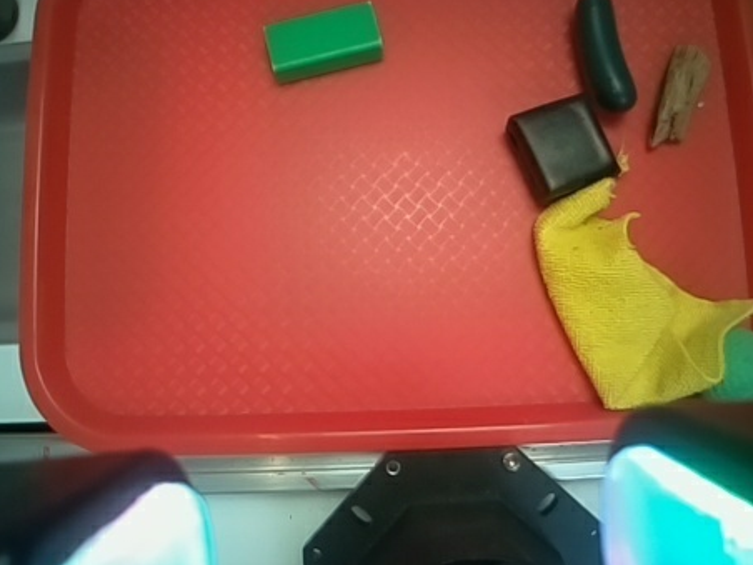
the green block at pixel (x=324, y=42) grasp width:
35 millimeters
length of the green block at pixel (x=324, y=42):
62 millimeters
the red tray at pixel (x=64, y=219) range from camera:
296 millimeters
